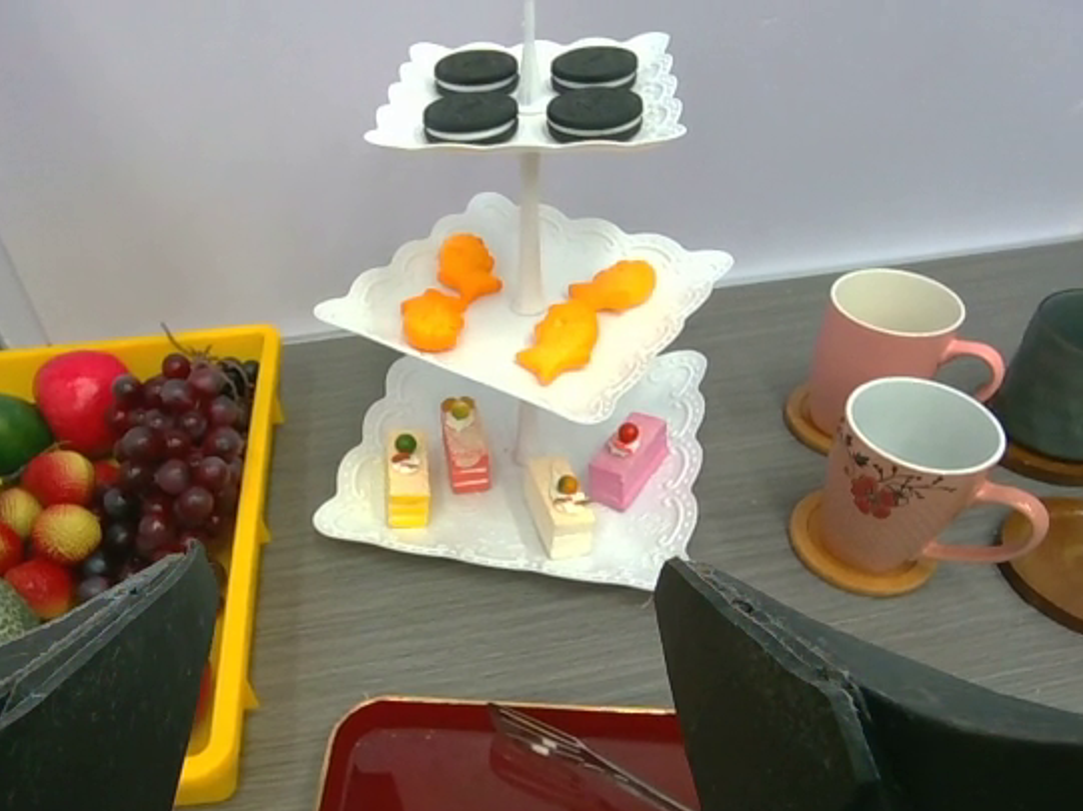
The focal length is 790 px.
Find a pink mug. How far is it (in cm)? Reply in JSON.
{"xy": [885, 459], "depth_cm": 41.5}
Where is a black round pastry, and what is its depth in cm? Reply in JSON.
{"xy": [579, 115], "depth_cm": 36.4}
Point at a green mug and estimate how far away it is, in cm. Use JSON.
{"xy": [1045, 401], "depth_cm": 51.9}
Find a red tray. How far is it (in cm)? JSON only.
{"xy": [431, 799], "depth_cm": 40.7}
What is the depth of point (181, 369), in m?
0.533
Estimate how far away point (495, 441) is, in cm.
59.1
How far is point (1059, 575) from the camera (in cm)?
47.6
